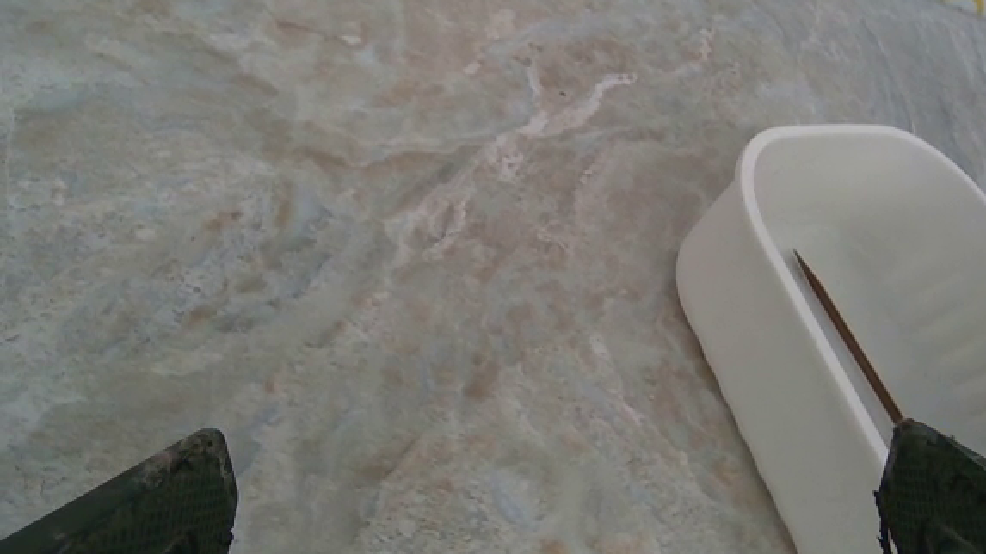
How far apart are the fingertips and the white bin at (947, 301)?
A) 0.09 meters
B) 0.30 meters
C) 0.56 meters
D) 0.17 meters
B)

